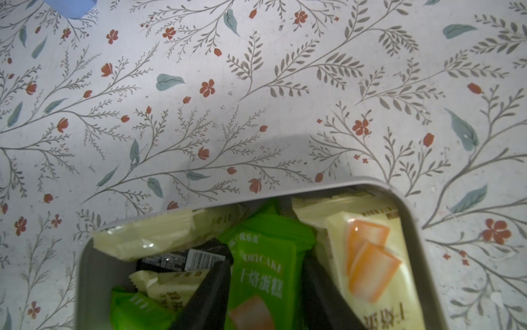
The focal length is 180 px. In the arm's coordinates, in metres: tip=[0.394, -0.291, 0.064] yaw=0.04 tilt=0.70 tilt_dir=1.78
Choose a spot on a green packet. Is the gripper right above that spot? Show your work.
Green packet: at (263, 289)
Where the gripper would land: (263, 269)
Offset right in the image ≈ 0.002 m
Offset up in the image ≈ -0.004 m
Image right, in the arm's axes = (cos(yaw), sin(yaw)) = (cos(0.04), sin(0.04)) = (0.999, 0.040)
Image up, in the arm's axes = (-sin(yaw), cos(yaw)) = (-0.040, 0.999)
Move = offset right · image right + offset up · image up = 0.002 · (0.999, 0.040) + (-0.004) · (-0.040, 0.999) = (0.002, -0.004) m
Goal = tip + move = (0.394, -0.291) + (0.002, -0.004) = (0.396, -0.295) m
Length of the move = √(0.002² + (-0.004)²) = 0.004 m
Lined up (within 0.02 m)? 0.004 < 0.02, so yes
